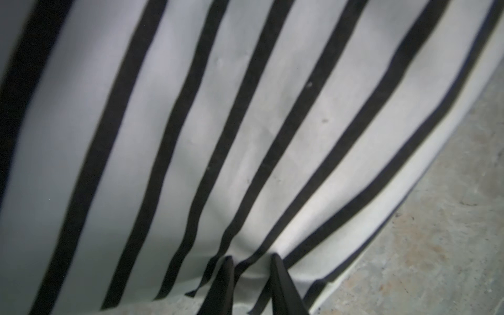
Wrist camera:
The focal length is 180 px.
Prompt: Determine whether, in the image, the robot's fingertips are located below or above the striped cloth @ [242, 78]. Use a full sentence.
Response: The robot's fingertips appear below the striped cloth @ [242, 78] in the image.

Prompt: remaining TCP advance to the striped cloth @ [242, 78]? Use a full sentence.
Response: Looking down the gripper's axis, the fingertips are behind the striped cloth @ [242, 78] by 6 millimetres.

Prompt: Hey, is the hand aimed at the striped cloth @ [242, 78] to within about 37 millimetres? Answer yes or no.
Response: no

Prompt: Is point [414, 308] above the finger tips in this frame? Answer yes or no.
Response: No.

